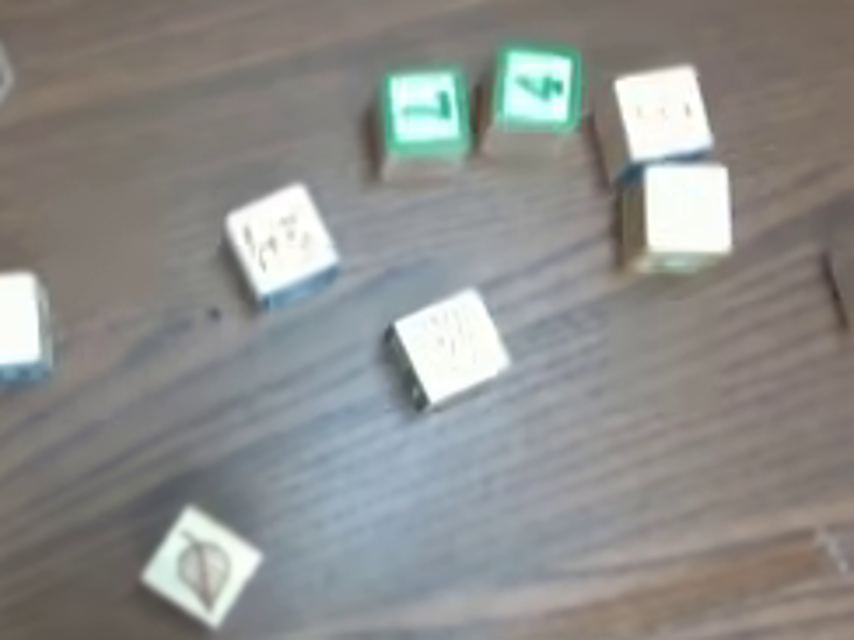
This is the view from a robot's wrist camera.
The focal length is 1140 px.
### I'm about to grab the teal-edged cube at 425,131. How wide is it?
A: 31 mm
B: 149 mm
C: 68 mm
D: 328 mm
A: 31 mm

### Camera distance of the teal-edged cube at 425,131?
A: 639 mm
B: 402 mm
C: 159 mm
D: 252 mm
B: 402 mm

